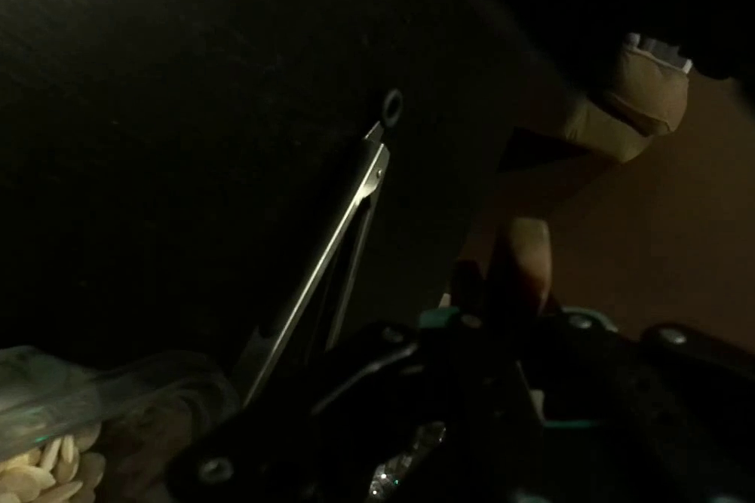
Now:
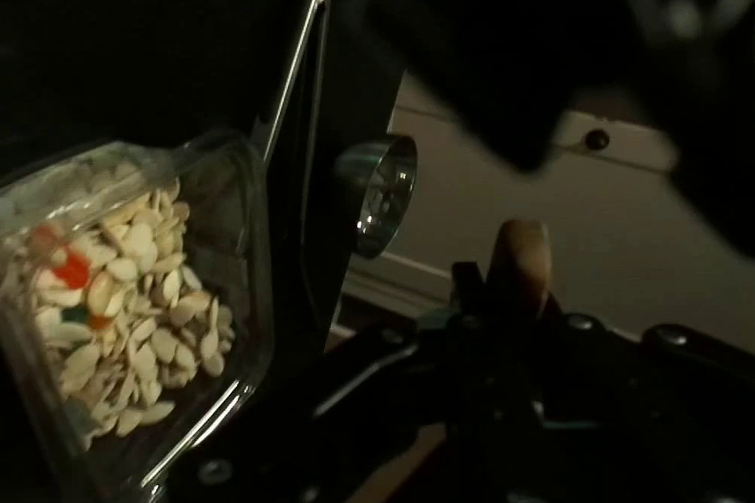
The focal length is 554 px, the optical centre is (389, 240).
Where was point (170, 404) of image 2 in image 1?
out of view
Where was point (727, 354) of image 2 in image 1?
on the gripper
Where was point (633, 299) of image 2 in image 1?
out of view
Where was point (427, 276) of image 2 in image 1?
out of view
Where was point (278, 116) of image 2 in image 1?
[284, 332]
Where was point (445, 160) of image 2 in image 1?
hidden
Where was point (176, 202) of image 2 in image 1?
[86, 454]
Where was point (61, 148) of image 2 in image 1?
out of view
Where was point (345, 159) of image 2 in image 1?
hidden
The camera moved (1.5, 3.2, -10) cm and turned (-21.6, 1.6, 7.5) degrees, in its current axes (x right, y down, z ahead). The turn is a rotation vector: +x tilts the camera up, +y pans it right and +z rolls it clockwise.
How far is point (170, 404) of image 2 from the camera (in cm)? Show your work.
Match in image 1: out of view, so can't triangulate
Depth by eye ~ 34.5 cm
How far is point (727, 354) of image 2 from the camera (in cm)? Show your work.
Match in image 1: it moves with the camera, so can't triangulate
Depth by eye ~ 11.4 cm
